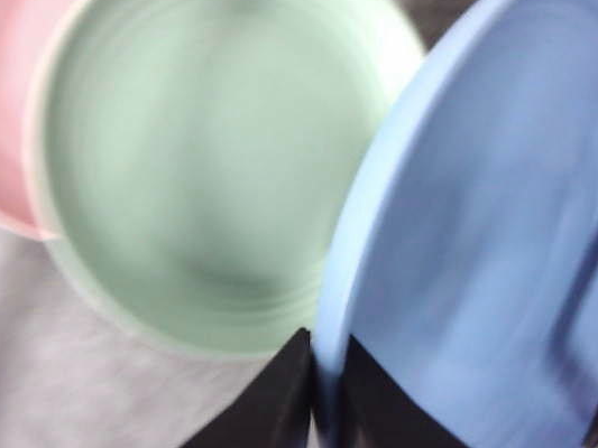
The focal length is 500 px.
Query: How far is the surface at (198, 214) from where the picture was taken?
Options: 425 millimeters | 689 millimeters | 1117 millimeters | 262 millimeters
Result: 262 millimeters
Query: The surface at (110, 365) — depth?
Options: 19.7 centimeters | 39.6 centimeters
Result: 39.6 centimeters
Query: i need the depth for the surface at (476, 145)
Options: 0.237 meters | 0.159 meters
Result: 0.159 meters
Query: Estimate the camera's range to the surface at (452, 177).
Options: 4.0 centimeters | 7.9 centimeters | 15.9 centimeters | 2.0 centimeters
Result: 15.9 centimeters
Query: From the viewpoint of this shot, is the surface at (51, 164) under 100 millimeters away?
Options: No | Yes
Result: No
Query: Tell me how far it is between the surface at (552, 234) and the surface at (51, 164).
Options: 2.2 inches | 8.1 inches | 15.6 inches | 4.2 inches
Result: 8.1 inches
